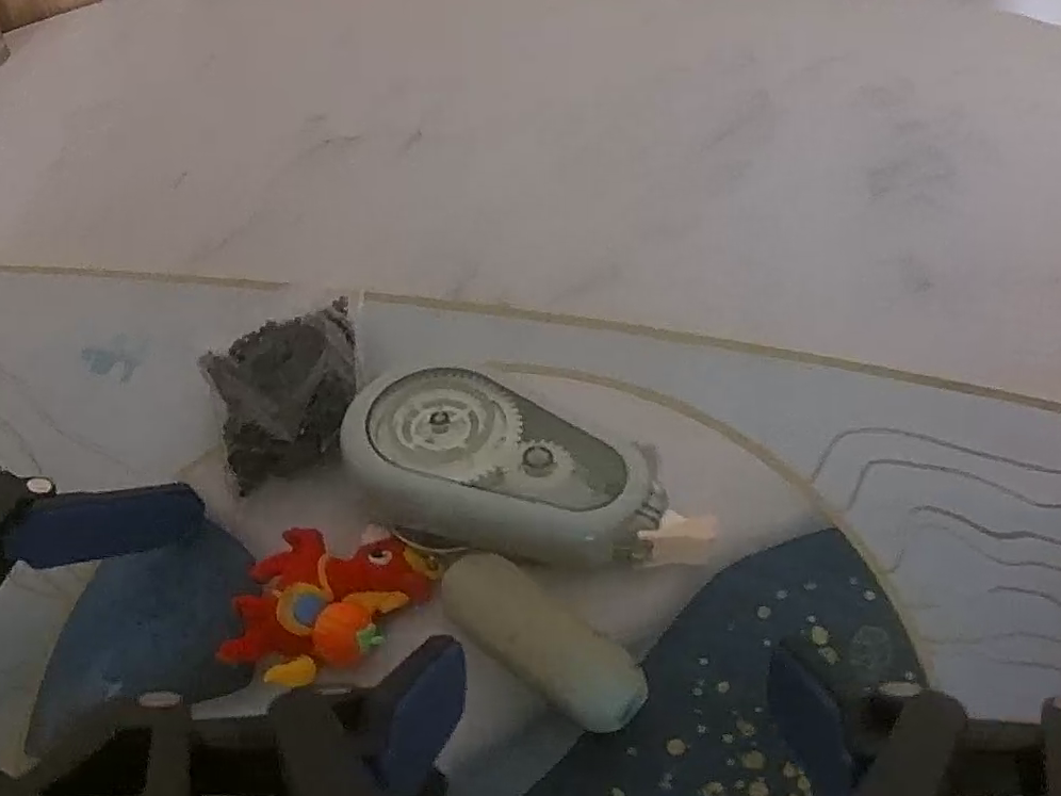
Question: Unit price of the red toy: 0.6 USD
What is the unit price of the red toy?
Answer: 0.6 USD

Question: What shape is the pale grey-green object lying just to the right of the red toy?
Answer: It is a cylinder with rounded edges.

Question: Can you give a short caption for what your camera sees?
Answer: Small objects on a patterned tabletop

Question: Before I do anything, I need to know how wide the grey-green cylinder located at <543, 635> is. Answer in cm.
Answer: Approximately 1.9 cm.

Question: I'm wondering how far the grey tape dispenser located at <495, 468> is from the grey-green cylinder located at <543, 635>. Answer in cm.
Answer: Roughly 4.5 cm.

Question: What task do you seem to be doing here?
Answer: Probably picking up or sorting small objects

